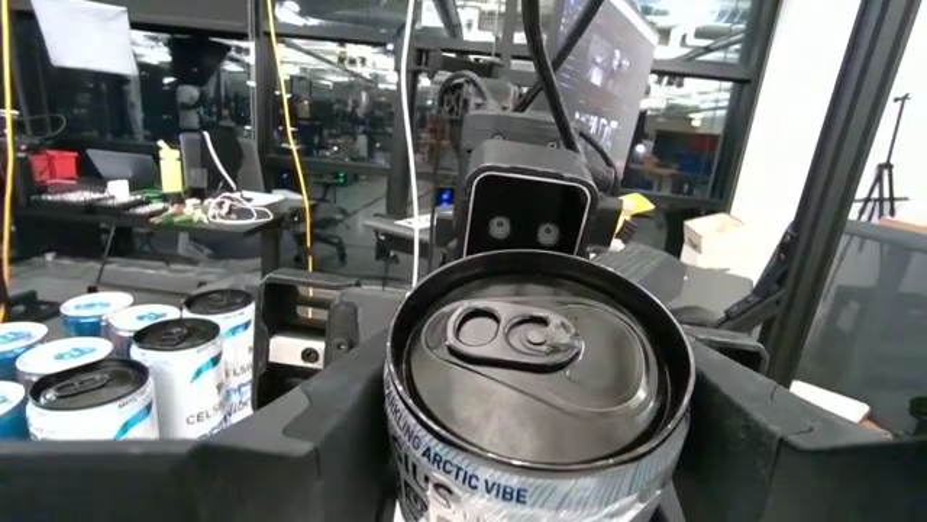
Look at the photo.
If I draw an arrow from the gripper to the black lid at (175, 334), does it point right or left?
left
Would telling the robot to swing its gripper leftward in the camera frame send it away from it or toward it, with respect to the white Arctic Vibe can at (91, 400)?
toward it
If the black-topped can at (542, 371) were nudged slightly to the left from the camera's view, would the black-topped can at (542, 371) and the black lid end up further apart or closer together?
closer together
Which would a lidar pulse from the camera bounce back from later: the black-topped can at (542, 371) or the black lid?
the black lid
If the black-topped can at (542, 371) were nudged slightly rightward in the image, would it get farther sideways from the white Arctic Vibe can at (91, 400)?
yes
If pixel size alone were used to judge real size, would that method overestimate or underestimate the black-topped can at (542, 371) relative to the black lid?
overestimate
